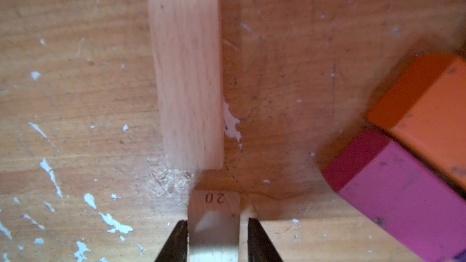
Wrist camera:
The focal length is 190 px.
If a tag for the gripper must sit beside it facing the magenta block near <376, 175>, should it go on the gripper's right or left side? Right.
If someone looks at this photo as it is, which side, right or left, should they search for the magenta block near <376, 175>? Right.
